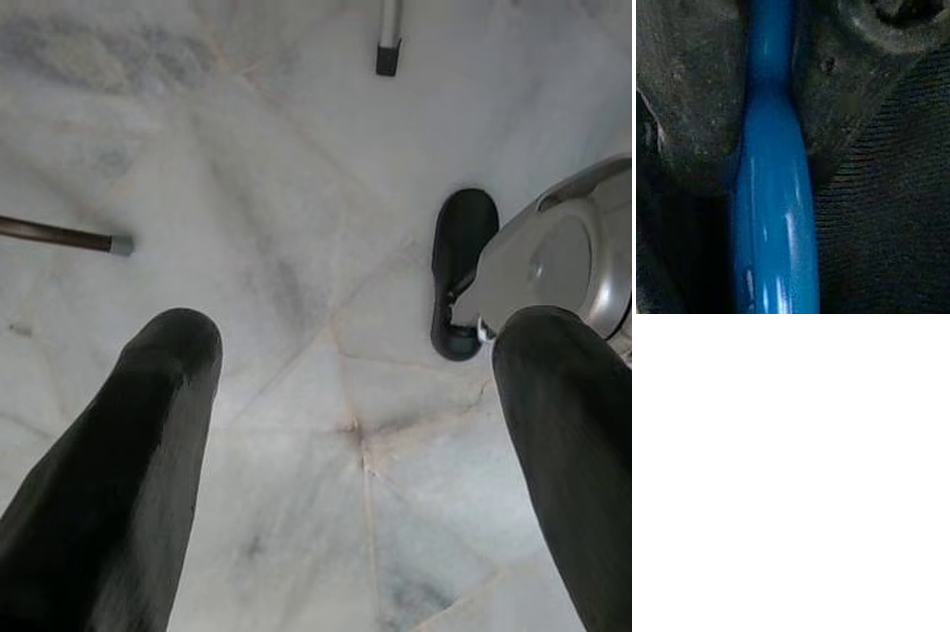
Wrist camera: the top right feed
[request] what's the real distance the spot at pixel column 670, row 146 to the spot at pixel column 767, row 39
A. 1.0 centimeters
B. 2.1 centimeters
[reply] B
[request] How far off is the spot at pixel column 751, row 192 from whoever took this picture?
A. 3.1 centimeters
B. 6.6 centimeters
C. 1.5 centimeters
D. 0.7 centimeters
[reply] B
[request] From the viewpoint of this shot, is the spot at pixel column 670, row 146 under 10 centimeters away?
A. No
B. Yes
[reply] B
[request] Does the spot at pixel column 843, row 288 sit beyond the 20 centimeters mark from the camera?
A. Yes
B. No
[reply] B
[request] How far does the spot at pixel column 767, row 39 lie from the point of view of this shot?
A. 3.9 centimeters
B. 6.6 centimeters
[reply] B
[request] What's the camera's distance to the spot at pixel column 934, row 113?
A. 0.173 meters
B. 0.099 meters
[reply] B
